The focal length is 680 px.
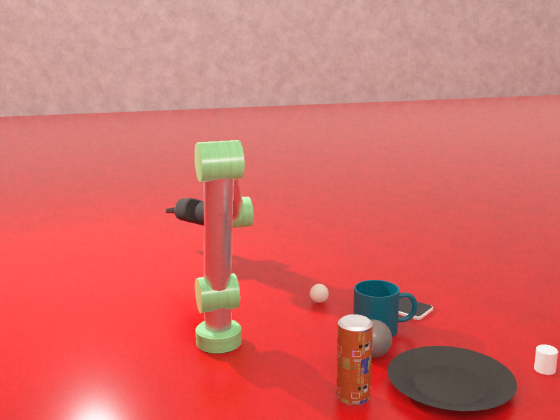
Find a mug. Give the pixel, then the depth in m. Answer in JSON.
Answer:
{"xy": [381, 304], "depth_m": 1.239}

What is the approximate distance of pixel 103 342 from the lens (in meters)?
1.256

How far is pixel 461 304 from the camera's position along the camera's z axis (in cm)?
141.1

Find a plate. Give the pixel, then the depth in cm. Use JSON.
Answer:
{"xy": [452, 378], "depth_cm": 112.0}

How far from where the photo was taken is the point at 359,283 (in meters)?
1.301

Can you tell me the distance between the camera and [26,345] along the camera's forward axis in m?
1.247

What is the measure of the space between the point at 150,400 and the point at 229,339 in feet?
0.626

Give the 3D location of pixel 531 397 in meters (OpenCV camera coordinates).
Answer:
(0.397, 0.297, 1.069)

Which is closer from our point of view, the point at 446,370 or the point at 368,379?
the point at 368,379

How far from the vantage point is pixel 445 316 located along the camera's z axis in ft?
4.451

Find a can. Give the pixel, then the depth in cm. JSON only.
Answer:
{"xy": [354, 360], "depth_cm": 102.3}

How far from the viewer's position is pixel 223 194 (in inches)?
43.53

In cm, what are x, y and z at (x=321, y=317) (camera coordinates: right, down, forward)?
(8.3, 21.5, 135.4)

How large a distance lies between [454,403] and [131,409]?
1.639ft

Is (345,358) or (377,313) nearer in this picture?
(345,358)

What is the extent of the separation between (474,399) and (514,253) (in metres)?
0.727

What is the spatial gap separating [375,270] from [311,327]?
339 mm

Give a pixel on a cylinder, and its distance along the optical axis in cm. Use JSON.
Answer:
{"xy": [546, 360], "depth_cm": 112.7}

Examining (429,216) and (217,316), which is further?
(429,216)

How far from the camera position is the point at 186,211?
150.1 centimetres

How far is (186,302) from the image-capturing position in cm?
142.6
